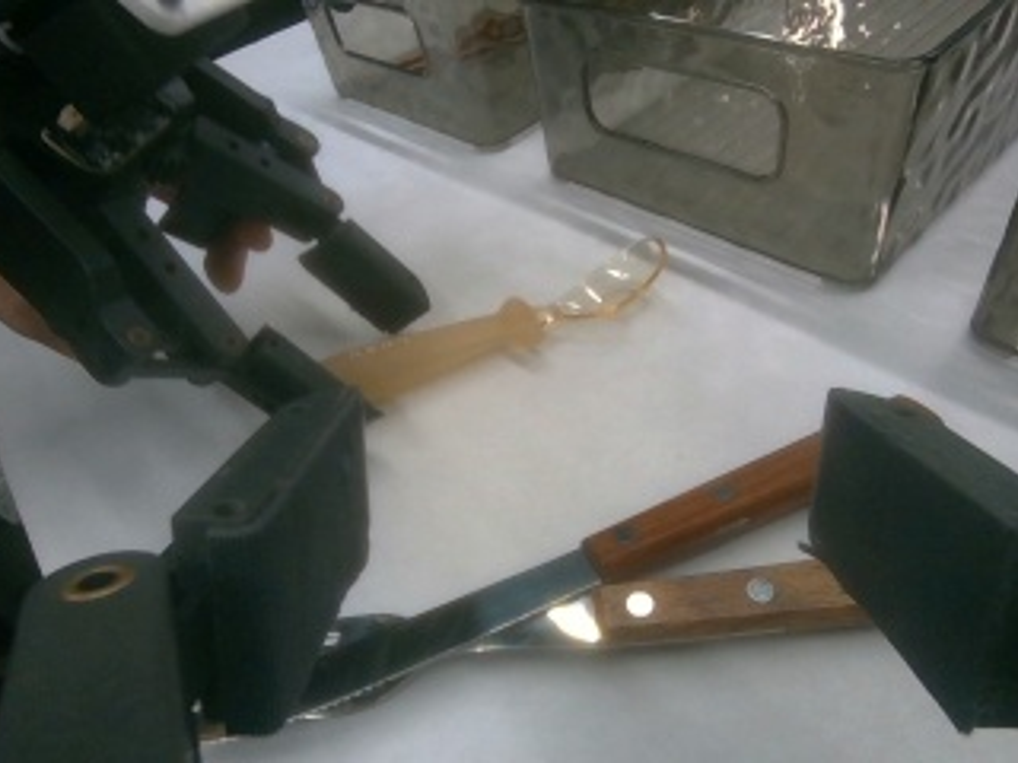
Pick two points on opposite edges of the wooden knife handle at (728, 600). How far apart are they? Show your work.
Physical span ≈ 1.3 cm
Edges: (726, 575), (732, 635)
Span in the image = √((732 - 726)² + (635 - 575)²) = 60 px
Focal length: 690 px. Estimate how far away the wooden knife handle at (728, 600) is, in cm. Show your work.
Depth = focal length × physical span / span in the image = 690 × 1.3 / 60 = 14.9 cm
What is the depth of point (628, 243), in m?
0.27
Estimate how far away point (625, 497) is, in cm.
19.0
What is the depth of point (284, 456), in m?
0.08
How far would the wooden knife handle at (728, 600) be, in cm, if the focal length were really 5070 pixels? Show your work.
Depth = focal length × physical span / span in the image = 5070 × 1.3 / 60 = 109.8 cm
